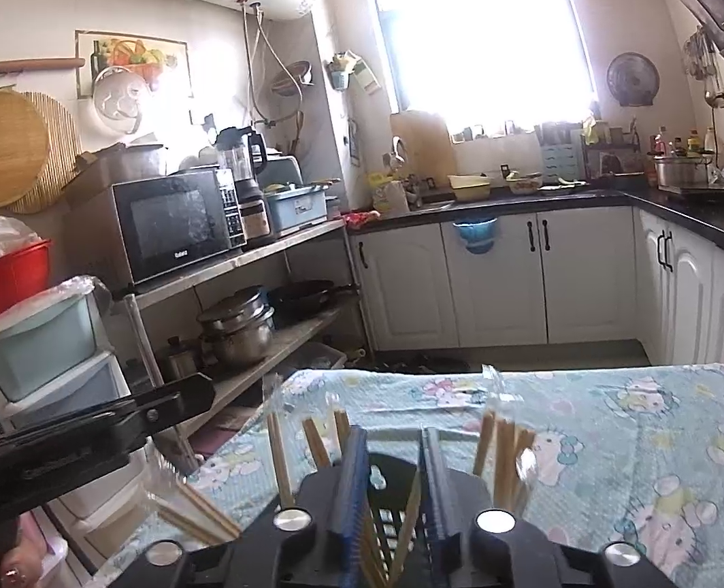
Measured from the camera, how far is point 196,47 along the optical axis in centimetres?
156.6

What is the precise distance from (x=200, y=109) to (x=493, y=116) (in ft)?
4.963

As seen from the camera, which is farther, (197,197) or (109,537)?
(197,197)

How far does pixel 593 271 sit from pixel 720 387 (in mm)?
1238

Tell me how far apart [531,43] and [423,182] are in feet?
3.431

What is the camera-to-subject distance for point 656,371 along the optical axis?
0.505m

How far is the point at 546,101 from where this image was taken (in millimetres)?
1955

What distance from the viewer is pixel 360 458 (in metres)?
0.101

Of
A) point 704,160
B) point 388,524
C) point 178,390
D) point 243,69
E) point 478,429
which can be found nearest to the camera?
point 178,390

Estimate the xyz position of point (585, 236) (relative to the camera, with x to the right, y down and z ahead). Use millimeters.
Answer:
(897, -253, 1515)

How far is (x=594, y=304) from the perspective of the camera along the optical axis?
1.581 meters

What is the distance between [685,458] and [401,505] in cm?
33.7

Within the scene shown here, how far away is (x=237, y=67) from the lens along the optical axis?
70.94 inches

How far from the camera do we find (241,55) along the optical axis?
1.828 metres

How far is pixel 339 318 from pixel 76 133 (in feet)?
4.588

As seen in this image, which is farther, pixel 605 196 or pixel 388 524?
pixel 605 196

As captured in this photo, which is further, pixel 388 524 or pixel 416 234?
pixel 416 234

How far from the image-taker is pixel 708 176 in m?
1.131

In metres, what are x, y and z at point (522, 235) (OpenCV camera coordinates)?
(0.654, -0.252, 1.619)

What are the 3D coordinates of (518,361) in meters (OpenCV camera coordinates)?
(0.700, 0.292, 1.761)

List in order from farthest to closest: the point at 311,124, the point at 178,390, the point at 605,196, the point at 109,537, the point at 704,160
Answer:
the point at 311,124
the point at 605,196
the point at 704,160
the point at 109,537
the point at 178,390

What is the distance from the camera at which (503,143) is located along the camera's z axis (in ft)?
6.715

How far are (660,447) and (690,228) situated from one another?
2.373ft
